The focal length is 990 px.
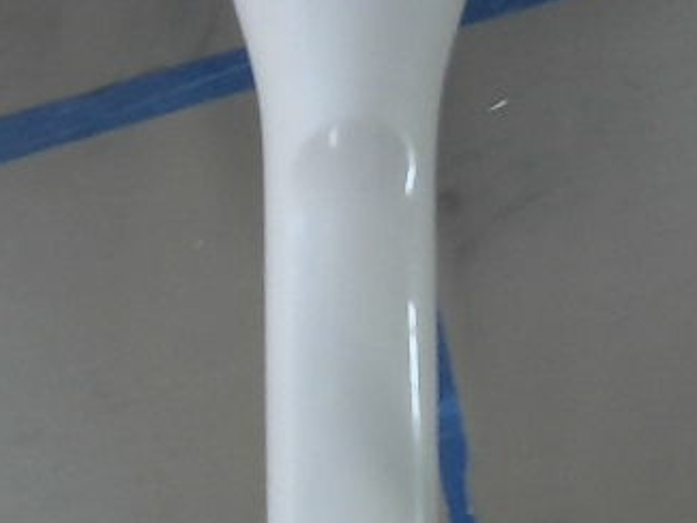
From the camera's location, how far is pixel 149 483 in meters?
0.256

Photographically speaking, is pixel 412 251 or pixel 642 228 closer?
pixel 412 251

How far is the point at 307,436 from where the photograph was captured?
12.9cm

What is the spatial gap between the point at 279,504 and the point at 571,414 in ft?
0.575

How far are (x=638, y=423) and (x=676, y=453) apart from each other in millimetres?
18

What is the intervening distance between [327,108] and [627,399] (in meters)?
0.195

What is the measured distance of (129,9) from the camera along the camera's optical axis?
0.741 ft

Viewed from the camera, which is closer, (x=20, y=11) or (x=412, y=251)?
(x=412, y=251)

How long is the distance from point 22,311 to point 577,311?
0.494 ft

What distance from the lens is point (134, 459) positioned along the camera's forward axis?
25.3cm

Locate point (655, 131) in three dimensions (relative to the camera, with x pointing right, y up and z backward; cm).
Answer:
(8.2, 3.5, -27.5)

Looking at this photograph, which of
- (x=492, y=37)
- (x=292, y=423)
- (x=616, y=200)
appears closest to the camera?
(x=292, y=423)

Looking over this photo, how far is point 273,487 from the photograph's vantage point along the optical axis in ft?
0.439

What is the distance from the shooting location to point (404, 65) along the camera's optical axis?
0.131m

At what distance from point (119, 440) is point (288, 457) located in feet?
0.433

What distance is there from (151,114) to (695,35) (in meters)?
0.145

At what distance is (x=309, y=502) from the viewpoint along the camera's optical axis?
0.424ft

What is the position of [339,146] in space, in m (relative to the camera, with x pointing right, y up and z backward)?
(-0.001, 0.015, -0.130)

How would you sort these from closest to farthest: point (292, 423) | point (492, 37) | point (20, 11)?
1. point (292, 423)
2. point (20, 11)
3. point (492, 37)

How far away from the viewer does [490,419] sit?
0.926 feet

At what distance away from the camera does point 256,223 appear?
0.247 metres

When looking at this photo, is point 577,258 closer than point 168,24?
No

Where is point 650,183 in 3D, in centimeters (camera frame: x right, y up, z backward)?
(8.2, 2.1, -27.9)
